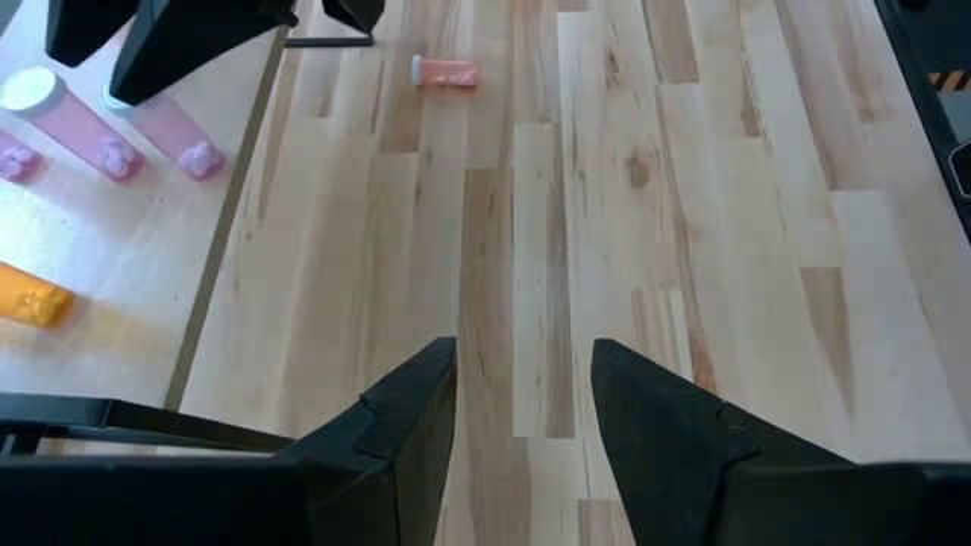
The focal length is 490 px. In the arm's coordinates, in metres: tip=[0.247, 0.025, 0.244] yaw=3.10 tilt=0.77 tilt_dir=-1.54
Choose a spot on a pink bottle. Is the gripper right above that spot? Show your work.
Pink bottle: at (82, 134)
Going straight down, the gripper lands at: (532, 454)
Error right in the picture: about -0.239 m
Error up in the picture: about 0.154 m
Picture right, in the arm's axes = (cos(yaw), sin(yaw)) = (cos(3.10), sin(3.10)) = (-0.999, 0.042)
Picture up, in the arm's axes = (-sin(yaw), cos(yaw)) = (-0.042, -0.999)
Move = error right * picture right + error up * picture up = -0.239 * (-0.999, 0.042) + 0.154 * (-0.042, -0.999) = (0.232, -0.164) m
Target = tip + move = (0.247, 0.025) + (0.232, -0.164) = (0.479, -0.139) m
Distance to move = sqrt(0.232^2 + (-0.164)^2) = 0.284 m
Lined up (within 0.02 m)? 0.284 >= 0.02, so no
